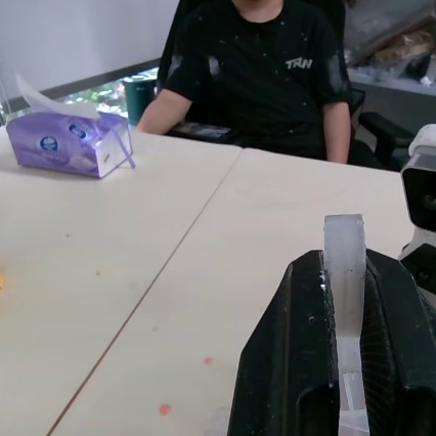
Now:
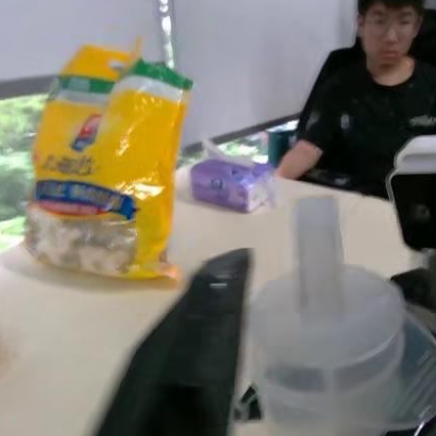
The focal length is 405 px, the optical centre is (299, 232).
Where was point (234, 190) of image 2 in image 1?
[76, 151]
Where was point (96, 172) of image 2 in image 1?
out of view
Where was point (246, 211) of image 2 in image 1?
[96, 177]
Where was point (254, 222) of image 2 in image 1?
[112, 190]
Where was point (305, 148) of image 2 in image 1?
[170, 99]
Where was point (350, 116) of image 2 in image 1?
[219, 59]
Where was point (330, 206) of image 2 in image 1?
moved
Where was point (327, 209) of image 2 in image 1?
moved
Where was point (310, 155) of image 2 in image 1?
[177, 106]
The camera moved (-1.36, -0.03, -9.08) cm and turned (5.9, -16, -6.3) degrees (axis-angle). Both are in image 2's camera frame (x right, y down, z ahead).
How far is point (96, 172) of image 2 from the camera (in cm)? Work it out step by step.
Same point in image 1: out of view, so can't triangulate
Depth by eye ≈ 44.2 cm
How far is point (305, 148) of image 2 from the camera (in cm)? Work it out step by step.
Same point in image 1: (170, 99)
Lens distortion: small
Corrected for the turn = (170, 99) rotated by (-5.9, 16, 6.3) degrees = (301, 142)
Parallax in y = 142 - 148 = -6 px, too small to triangulate
Depth by eye ≈ 108.8 cm
